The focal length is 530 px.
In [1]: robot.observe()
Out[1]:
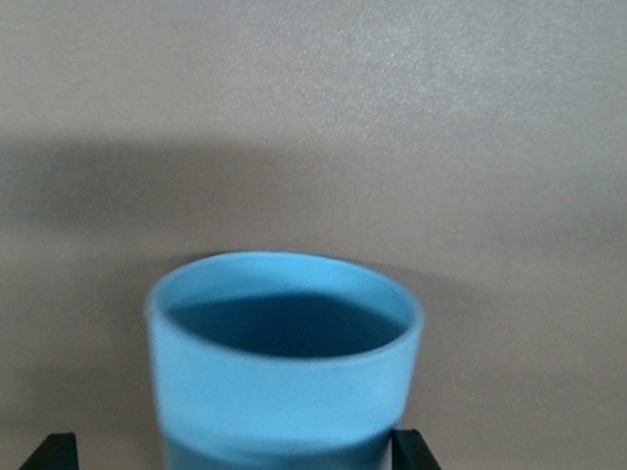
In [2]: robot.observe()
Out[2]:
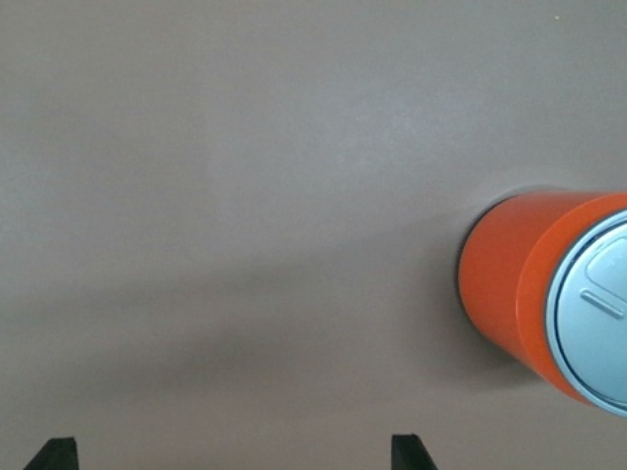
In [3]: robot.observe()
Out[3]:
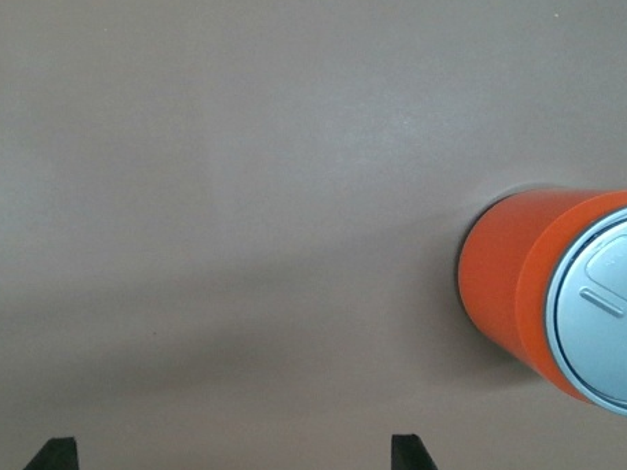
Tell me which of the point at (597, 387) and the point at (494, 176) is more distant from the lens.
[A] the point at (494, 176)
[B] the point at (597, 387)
A
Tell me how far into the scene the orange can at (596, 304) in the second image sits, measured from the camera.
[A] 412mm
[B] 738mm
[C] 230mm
A
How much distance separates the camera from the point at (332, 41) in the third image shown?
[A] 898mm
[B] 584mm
B
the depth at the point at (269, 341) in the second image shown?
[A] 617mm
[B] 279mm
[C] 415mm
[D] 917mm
A
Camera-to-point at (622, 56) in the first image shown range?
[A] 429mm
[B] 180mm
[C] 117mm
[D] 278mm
B
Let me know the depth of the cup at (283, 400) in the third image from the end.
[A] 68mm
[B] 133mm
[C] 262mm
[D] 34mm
B
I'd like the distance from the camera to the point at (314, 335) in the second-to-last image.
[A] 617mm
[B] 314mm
A
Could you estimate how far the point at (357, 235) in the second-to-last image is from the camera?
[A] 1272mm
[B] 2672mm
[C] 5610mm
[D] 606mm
D
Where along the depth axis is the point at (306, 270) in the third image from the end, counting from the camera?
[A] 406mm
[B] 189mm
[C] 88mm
B
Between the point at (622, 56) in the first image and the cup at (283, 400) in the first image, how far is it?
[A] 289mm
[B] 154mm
B
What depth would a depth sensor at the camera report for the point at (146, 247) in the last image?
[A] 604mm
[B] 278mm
A
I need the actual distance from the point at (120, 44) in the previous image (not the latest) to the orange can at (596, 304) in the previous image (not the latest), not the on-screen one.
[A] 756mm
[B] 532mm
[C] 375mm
B
